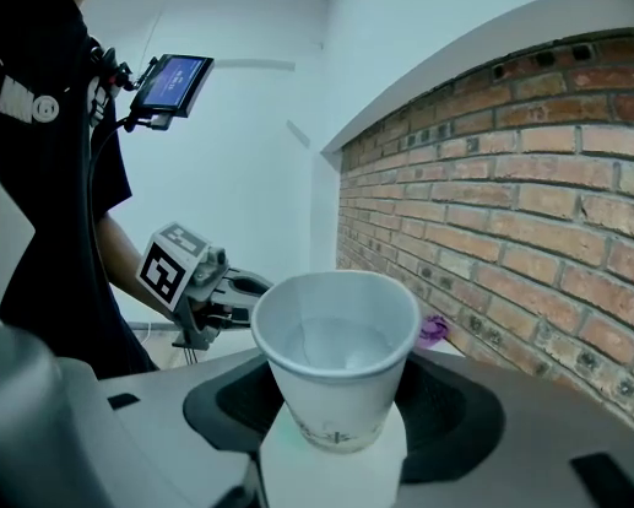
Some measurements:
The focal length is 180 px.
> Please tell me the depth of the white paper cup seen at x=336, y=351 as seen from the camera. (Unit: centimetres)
Its depth is about 10.1 cm.
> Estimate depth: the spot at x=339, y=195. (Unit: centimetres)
That's 126.3 cm.
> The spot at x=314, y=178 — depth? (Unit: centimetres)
Close to 123.4 cm.
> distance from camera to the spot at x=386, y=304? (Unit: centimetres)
9.1 cm from the camera.
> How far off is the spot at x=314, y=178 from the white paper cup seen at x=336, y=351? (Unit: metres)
That's roughly 1.273 m.
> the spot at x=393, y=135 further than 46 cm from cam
Yes.
